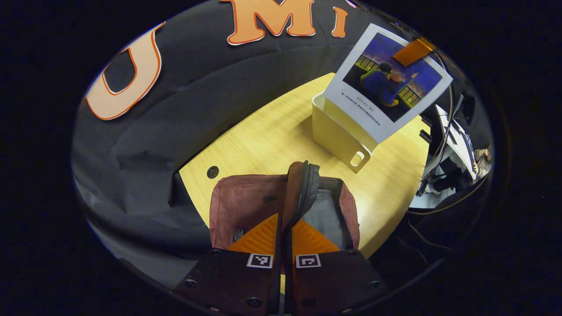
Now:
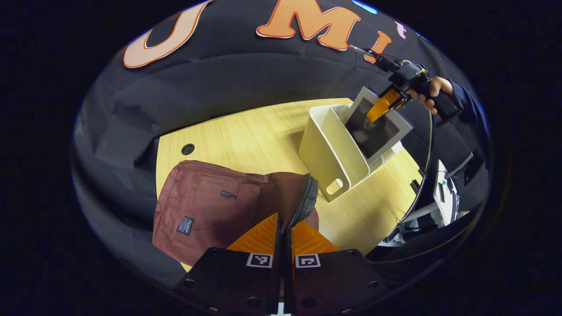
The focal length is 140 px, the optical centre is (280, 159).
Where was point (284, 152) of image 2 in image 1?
[301, 142]
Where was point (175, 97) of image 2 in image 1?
[178, 129]
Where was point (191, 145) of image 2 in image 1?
[214, 167]
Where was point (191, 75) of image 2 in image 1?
[184, 103]
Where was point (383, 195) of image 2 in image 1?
[400, 154]
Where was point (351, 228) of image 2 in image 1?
[385, 191]
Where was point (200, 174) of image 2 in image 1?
[240, 187]
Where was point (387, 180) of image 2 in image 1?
[398, 137]
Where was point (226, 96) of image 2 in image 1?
[225, 111]
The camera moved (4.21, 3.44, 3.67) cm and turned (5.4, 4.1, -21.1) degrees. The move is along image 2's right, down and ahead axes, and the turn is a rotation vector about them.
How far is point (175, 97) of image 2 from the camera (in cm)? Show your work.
In image 1: (178, 129)
Lens distortion: too large to triangulate
Estimated depth ≈ 32.9 cm
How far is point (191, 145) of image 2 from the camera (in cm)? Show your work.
In image 1: (214, 167)
Lens distortion: too large to triangulate
Estimated depth ≈ 47.2 cm
